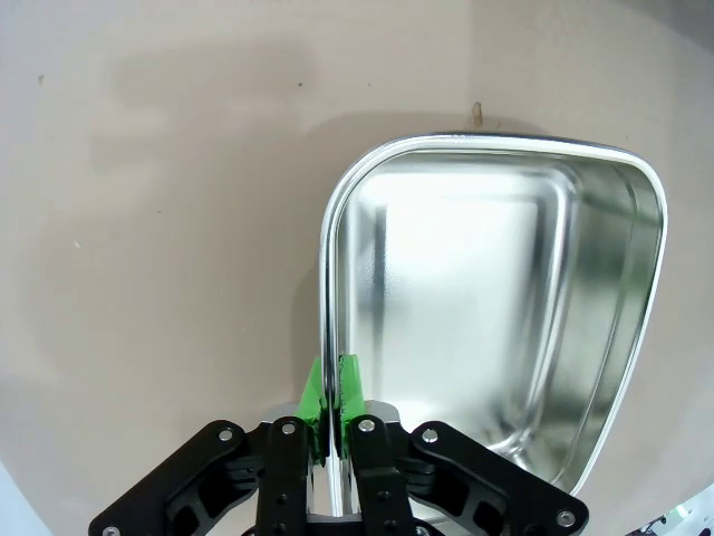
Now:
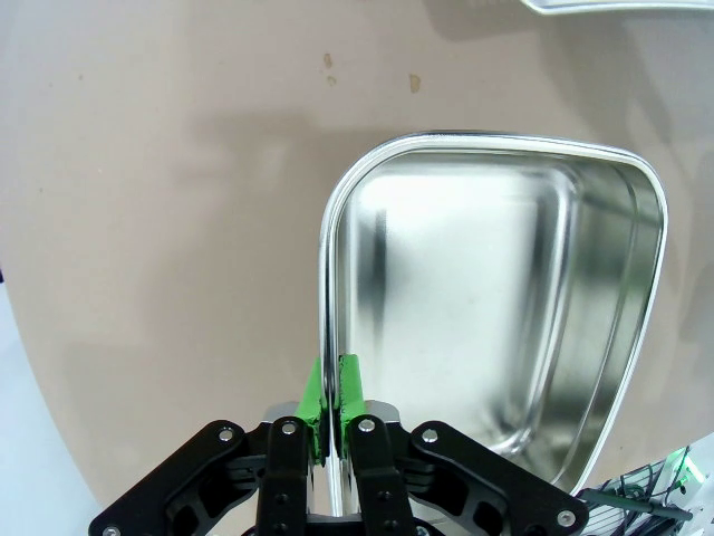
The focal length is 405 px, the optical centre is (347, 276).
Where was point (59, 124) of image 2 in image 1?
[14, 138]
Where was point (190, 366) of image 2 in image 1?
hidden
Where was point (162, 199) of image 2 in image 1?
[199, 291]
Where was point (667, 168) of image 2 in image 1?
out of view
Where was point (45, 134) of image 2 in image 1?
out of view
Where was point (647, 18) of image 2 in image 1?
out of view
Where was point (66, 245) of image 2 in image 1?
[35, 332]
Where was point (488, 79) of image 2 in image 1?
[669, 171]
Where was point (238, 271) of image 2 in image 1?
hidden
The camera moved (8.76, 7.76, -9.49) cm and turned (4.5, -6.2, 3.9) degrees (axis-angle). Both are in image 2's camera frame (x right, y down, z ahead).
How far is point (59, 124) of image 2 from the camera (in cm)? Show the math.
Match in image 1: (14, 138)
Lens distortion: too large to triangulate
Depth ~ 24.3 cm
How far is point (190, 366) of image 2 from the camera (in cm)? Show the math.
Match in image 1: hidden, so can't triangulate
Depth ~ 30.2 cm
